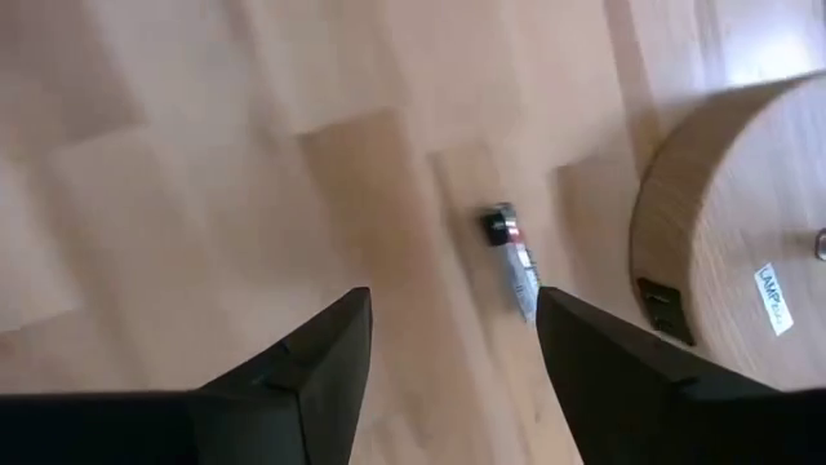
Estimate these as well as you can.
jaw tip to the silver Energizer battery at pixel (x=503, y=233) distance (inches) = 3
